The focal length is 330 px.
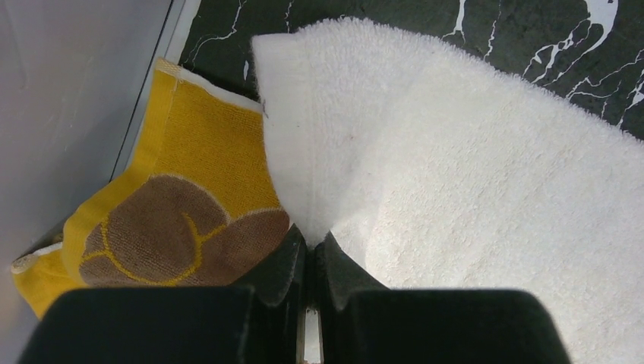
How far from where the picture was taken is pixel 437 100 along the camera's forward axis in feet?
0.577

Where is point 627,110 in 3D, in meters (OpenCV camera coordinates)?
(0.167, -0.040, 0.174)

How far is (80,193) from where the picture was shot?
0.740 feet

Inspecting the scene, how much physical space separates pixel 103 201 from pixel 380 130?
165 millimetres

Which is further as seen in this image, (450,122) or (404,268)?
(404,268)

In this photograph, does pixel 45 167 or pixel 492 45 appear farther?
pixel 45 167

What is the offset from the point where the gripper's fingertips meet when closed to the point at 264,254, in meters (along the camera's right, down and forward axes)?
(-0.028, 0.022, 0.043)

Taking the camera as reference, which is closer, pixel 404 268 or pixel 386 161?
pixel 386 161

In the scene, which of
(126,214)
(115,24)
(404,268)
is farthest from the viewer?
(404,268)

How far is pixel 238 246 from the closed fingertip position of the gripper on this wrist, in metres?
0.066

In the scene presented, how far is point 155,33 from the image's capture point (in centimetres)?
18.4

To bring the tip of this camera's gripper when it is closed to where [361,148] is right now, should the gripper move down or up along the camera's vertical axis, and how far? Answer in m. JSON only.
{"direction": "up", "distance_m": 0.039}

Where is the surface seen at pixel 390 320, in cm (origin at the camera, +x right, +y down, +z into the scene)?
(0.7, 1.3, 3.2)

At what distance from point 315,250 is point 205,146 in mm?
119

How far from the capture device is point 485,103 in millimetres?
177

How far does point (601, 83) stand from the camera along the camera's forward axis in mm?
170

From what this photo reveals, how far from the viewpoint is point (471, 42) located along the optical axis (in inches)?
6.60

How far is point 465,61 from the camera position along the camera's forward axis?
0.559 feet

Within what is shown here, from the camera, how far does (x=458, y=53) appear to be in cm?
17.0

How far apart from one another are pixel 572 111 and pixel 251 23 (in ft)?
0.586

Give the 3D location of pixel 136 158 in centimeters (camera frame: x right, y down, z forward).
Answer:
(-11.3, -1.6, 20.5)

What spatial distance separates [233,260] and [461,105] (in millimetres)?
155

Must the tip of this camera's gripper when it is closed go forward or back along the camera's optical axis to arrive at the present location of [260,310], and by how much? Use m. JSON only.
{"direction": "back", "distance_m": 0.107}

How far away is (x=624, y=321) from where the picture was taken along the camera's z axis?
21.8cm

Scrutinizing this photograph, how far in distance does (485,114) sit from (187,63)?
0.168 m

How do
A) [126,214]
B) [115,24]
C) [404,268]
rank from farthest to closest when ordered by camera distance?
[404,268] → [126,214] → [115,24]

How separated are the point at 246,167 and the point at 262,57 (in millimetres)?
63
